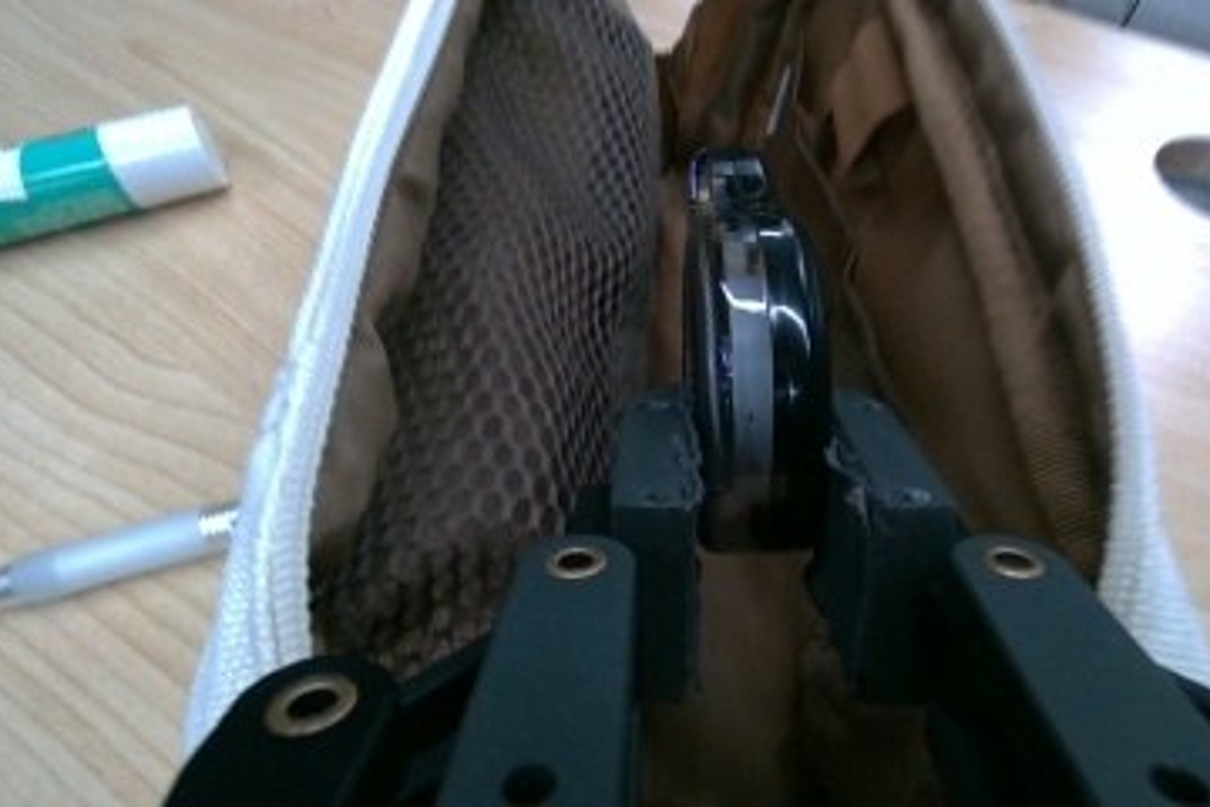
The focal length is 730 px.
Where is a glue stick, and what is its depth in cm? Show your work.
Pixel: (92, 176)
Endpoints: (84, 134), (104, 215)
Apparent span = √((104 − 84)² + (215 − 134)²) = 83 px
Real span ≈ 2.3 cm
Depth = focal length × real span ÷ apparent span = 730 × 2.3 ÷ 83 = 20.2 cm
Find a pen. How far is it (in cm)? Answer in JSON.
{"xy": [186, 536], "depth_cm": 16.3}
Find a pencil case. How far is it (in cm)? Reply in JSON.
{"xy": [492, 314], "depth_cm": 11.2}
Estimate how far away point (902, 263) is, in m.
0.128
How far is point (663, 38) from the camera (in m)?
0.300
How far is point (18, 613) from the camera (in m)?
0.162
